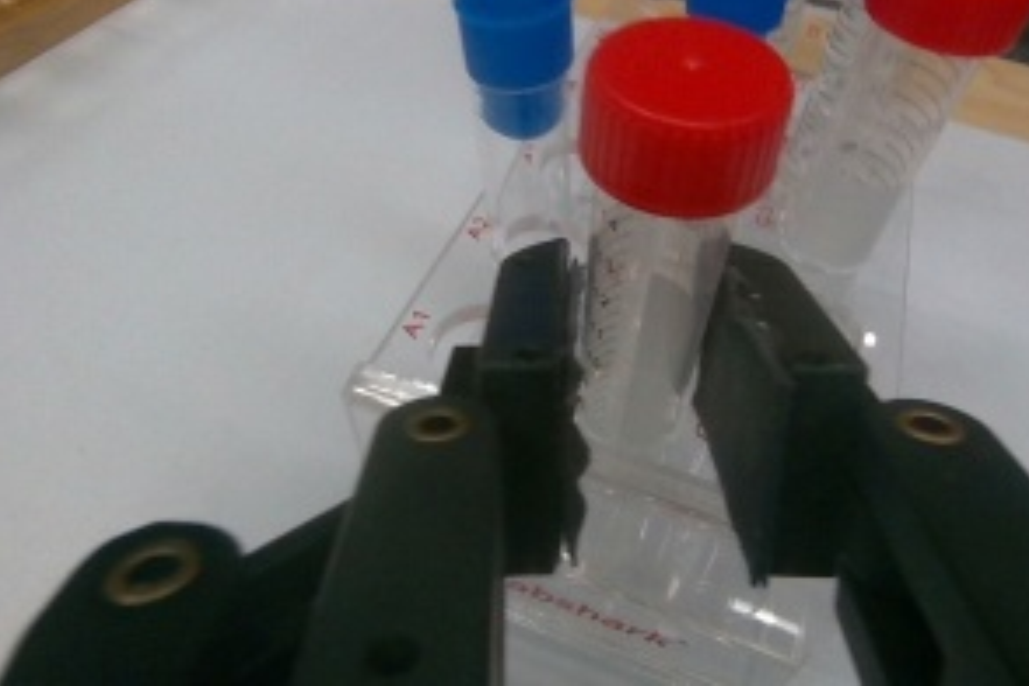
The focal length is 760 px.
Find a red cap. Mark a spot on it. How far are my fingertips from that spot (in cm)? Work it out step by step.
Where the fingertips would meet: at (622, 309), depth ≈ 11.2 cm
Red cap: at (691, 92), depth ≈ 5.9 cm
Forward = object depth − fingertip depth = 5.9 − 11.2 = -5.3 cm
Right of the fingertips ≈ 0.1 cm
Down from the fingertips ≈ -2.0 cm
Total distance = √(forward² + right² + down²) = √((-5.3)² + 0.1² + (-2.0)²) = 5.7 cm
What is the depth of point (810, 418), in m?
0.07
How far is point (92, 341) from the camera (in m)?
0.20
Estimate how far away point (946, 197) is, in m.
0.26
